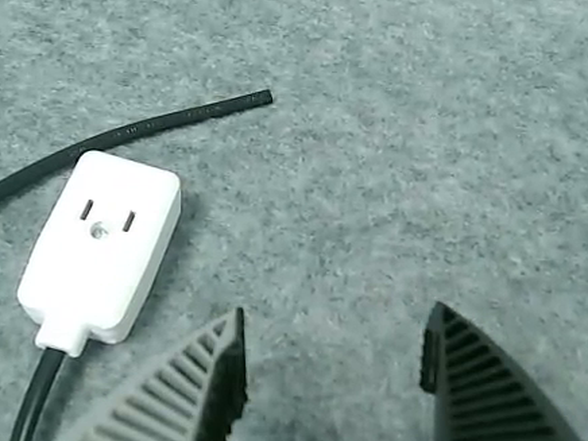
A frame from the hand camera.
depth of the spot at x=69, y=266
A: 11.0 centimeters
B: 15.7 centimeters
B
Depth estimate for the spot at x=336, y=215, please.
A: 20.0 centimeters
B: 33.8 centimeters
A
Report the point-to-point distance between the spot at x=134, y=239 and the spot at x=336, y=215.
A: 9.7 centimeters
B: 6.8 centimeters
B
What's the camera depth reading for the spot at x=134, y=239?
A: 16.4 centimeters
B: 8.2 centimeters
C: 32.8 centimeters
D: 65.7 centimeters
A
What distance separates the spot at x=537, y=345 from the camera?
A: 18.7 centimeters
B: 34.2 centimeters
C: 62.5 centimeters
D: 114.2 centimeters
A
Find the distance between the spot at x=584, y=128 and the camera.
A: 35.1 centimeters
B: 23.9 centimeters
B
Work out how far the spot at x=322, y=104 is from the camera's viewpoint.
A: 6.8 centimeters
B: 15.0 centimeters
C: 22.4 centimeters
D: 10.1 centimeters
C
